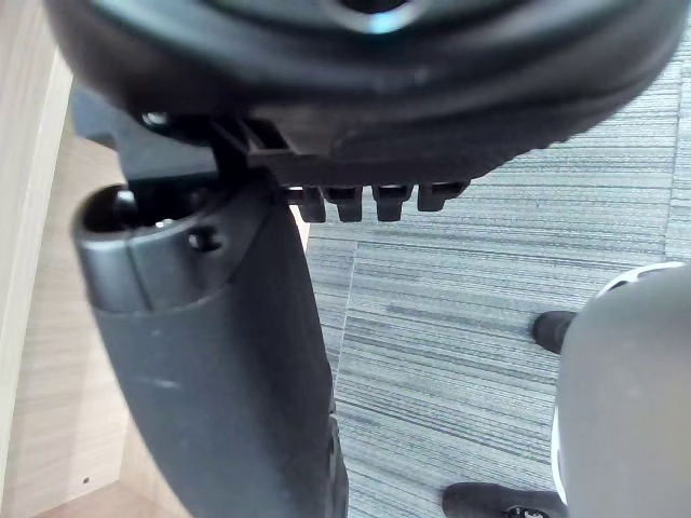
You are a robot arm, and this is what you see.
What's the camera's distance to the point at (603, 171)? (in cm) Around 51.9 centimetres
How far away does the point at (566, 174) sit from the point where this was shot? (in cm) Around 53.8 centimetres
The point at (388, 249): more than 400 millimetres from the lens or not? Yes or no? Yes
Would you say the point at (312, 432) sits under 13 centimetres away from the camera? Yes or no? Yes
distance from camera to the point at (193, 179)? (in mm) Around 50 millimetres
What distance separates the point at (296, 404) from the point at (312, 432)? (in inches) Around 0.5 inches
